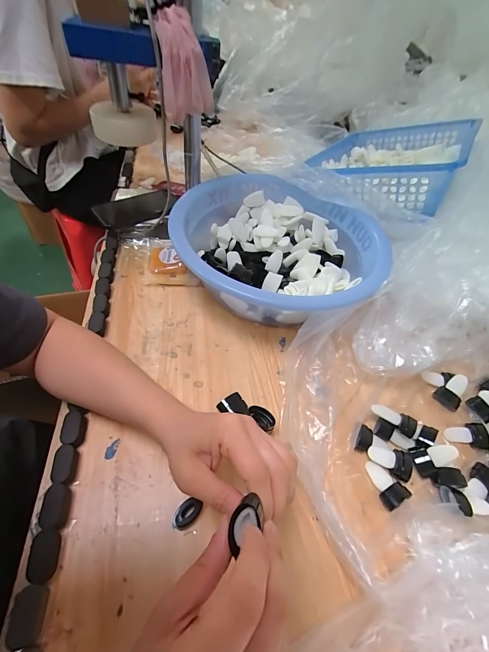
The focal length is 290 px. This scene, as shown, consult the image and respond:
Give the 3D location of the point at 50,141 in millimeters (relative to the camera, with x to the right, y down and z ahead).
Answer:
(-492, -468, 737)

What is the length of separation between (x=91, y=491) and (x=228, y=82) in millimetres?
1390

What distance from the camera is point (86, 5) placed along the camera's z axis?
0.39 m

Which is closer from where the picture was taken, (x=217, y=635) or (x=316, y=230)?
(x=217, y=635)

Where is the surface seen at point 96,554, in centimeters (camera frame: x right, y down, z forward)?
(-13.8, 21.2, 27.0)

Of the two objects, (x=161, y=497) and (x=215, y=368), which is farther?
(x=215, y=368)

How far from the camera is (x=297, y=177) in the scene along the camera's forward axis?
543 millimetres

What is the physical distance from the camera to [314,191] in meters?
0.56

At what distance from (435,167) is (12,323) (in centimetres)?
61.8

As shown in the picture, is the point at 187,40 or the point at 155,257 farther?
the point at 155,257

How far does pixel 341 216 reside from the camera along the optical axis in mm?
568

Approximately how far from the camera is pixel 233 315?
18.75 inches

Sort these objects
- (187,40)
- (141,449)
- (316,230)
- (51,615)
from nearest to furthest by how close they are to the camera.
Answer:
(51,615) < (141,449) < (187,40) < (316,230)

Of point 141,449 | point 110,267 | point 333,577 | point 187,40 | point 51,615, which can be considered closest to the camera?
point 51,615

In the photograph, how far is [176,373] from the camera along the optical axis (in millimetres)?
401

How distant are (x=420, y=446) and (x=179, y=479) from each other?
1.005 ft

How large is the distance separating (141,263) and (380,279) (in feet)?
1.34

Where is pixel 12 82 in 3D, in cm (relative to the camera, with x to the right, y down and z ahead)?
(-46.5, -48.9, 58.2)

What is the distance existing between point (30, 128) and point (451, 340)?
2.989 ft

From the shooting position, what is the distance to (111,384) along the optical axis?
0.29m

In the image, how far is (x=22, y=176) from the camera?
838 millimetres

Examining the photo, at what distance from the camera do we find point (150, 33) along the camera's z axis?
0.37 m

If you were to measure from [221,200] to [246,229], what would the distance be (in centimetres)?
7.0
